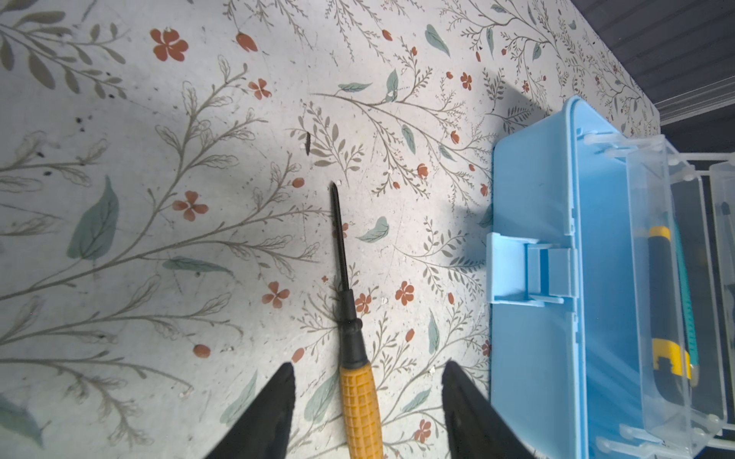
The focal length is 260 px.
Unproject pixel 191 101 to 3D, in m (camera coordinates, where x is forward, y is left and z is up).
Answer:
(0.137, 0.094, 0.064)

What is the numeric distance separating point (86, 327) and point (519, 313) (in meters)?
0.267

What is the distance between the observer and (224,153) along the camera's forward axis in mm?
143

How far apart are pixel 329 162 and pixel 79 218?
12.3cm

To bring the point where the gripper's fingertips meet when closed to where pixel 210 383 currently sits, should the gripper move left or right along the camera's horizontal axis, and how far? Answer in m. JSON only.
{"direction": "left", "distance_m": 0.079}

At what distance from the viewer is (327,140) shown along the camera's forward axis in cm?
17.4

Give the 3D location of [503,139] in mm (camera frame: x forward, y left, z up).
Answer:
(254, -134, 83)

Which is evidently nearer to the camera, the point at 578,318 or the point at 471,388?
the point at 471,388

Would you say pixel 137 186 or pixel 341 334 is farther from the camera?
pixel 341 334

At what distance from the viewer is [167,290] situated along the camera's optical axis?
0.126m

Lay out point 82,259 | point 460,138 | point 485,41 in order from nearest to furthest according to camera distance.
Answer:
point 82,259
point 460,138
point 485,41

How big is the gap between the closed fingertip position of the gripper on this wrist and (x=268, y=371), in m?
0.078

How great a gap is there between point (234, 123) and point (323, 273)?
0.097 metres

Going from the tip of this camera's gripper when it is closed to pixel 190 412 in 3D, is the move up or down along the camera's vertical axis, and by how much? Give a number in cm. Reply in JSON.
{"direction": "down", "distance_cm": 3.3}

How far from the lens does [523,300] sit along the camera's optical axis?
19.7 cm

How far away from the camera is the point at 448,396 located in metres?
0.087

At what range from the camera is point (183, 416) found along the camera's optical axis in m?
0.124

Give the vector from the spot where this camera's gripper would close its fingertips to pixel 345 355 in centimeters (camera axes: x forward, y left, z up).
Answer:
(6.1, 1.3, -2.0)

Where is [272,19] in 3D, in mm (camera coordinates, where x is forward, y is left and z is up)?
(163, 60, 124)

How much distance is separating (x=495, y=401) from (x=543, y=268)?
0.117 meters

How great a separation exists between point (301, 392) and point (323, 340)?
2.9cm

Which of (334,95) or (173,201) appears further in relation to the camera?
(334,95)

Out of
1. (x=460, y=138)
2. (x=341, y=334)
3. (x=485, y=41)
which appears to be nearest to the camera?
(x=341, y=334)

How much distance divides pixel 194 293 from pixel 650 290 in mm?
358

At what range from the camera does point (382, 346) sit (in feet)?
0.594

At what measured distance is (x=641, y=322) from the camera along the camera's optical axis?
0.723 ft

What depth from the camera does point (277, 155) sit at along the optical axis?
0.157 m
